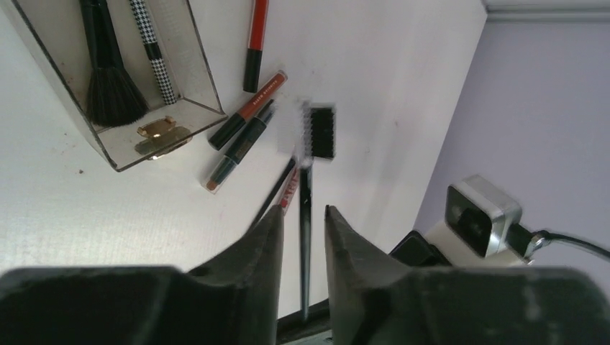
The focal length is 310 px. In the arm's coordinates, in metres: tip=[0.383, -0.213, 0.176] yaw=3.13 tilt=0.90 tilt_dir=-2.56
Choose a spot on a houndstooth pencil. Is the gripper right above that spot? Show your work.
Houndstooth pencil: at (155, 54)
Going straight down, the gripper lands at: (160, 138)
Offset right in the picture: about 0.004 m
Offset up in the picture: about 0.065 m
Picture right, in the arm's axes = (cos(yaw), sin(yaw)) = (cos(3.13), sin(3.13)) = (-1.000, 0.012)
Picture up, in the arm's axes = (-sin(yaw), cos(yaw)) = (-0.012, -1.000)
Move = offset right * picture right + offset up * picture up = 0.004 * (-1.000, 0.012) + 0.065 * (-0.012, -1.000) = (-0.005, -0.065) m
Target = tip + move = (0.383, -0.213) + (-0.005, -0.065) = (0.378, -0.278) m
Distance to move = sqrt((-0.005)^2 + (-0.065)^2) = 0.065 m
Lined up (within 0.02 m)? 0.065 >= 0.02, so no
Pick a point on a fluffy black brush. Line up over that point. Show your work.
Fluffy black brush: at (108, 79)
Going straight down, the gripper lands at: (160, 138)
Offset right in the picture: about -0.031 m
Offset up in the picture: about 0.052 m
Picture right, in the arm's axes = (cos(yaw), sin(yaw)) = (cos(3.13), sin(3.13)) = (-1.000, 0.012)
Picture up, in the arm's axes = (-sin(yaw), cos(yaw)) = (-0.012, -1.000)
Move = offset right * picture right + offset up * picture up = -0.031 * (-1.000, 0.012) + 0.052 * (-0.012, -1.000) = (0.030, -0.052) m
Target = tip + move = (0.383, -0.213) + (0.030, -0.052) = (0.413, -0.265) m
Distance to move = sqrt(0.030^2 + (-0.052)^2) = 0.060 m
Lined up to begin with (within 0.02 m)? 0.060 >= 0.02, so no
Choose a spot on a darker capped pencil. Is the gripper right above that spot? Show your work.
Darker capped pencil: at (239, 147)
Going straight down, the gripper lands at: (160, 138)
Offset right in the picture: about 0.066 m
Offset up in the picture: about -0.022 m
Picture right, in the arm's axes = (cos(yaw), sin(yaw)) = (cos(3.13), sin(3.13)) = (-1.000, 0.012)
Picture up, in the arm's axes = (-sin(yaw), cos(yaw)) = (-0.012, -1.000)
Move = offset right * picture right + offset up * picture up = 0.066 * (-1.000, 0.012) + (-0.022) * (-0.012, -1.000) = (-0.066, 0.023) m
Target = tip + move = (0.383, -0.213) + (-0.066, 0.023) = (0.317, -0.190) m
Distance to move = sqrt((-0.066)^2 + 0.023^2) = 0.070 m
Lined up (within 0.02 m)? 0.070 >= 0.02, so no
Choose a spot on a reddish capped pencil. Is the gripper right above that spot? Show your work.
Reddish capped pencil: at (248, 109)
Going straight down, the gripper lands at: (160, 138)
Offset right in the picture: about 0.082 m
Offset up in the picture: about 0.012 m
Picture right, in the arm's axes = (cos(yaw), sin(yaw)) = (cos(3.13), sin(3.13)) = (-1.000, 0.012)
Picture up, in the arm's axes = (-sin(yaw), cos(yaw)) = (-0.012, -1.000)
Move = offset right * picture right + offset up * picture up = 0.082 * (-1.000, 0.012) + 0.012 * (-0.012, -1.000) = (-0.082, -0.011) m
Target = tip + move = (0.383, -0.213) + (-0.082, -0.011) = (0.301, -0.224) m
Distance to move = sqrt((-0.082)^2 + (-0.011)^2) = 0.083 m
Lined up (within 0.02 m)? 0.083 >= 0.02, so no
